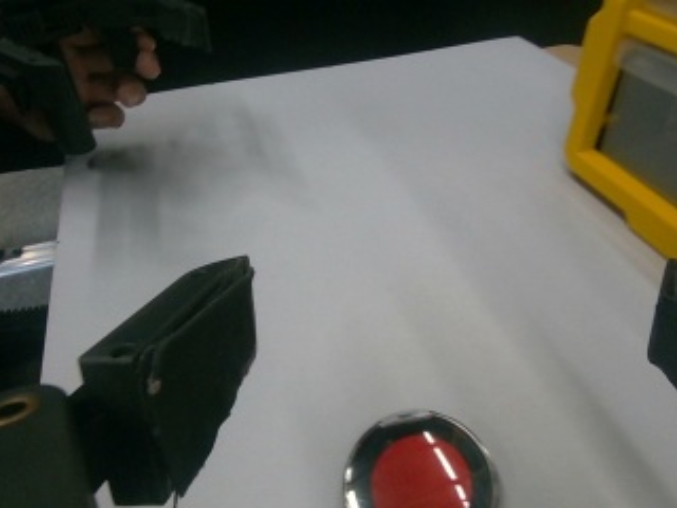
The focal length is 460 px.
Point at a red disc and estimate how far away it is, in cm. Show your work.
Location: (419, 473)
Endpoints: (373, 469), (468, 469)
Apparent span = 468 − 373 = 95 px
Physical span ≈ 3.9 cm
Depth = focal length × physical span ÷ apparent span = 460 × 3.9 ÷ 95 = 18.9 cm
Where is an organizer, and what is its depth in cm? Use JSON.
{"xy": [675, 53], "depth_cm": 25.2}
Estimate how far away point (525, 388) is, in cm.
22.3
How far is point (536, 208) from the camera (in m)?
0.326
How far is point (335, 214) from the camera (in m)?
0.318
